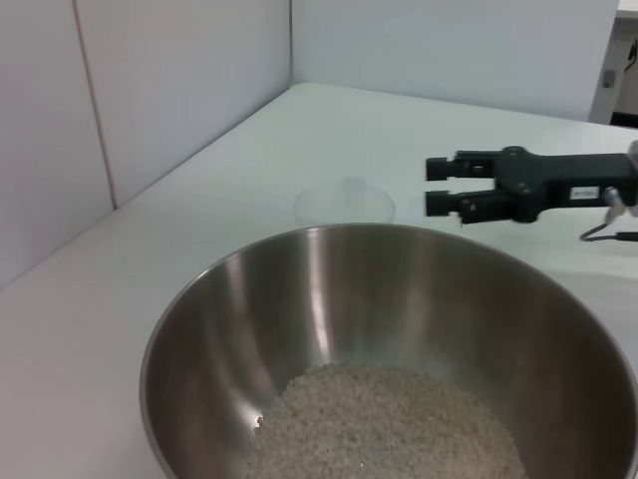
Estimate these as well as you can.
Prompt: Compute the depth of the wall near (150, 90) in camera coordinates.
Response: 566 millimeters

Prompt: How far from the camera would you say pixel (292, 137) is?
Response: 699 millimeters

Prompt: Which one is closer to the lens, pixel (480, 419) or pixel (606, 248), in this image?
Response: pixel (480, 419)

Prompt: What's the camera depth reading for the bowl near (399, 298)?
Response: 382 millimeters

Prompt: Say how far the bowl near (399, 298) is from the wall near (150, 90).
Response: 327 millimeters

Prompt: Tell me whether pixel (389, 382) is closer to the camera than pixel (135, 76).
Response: yep

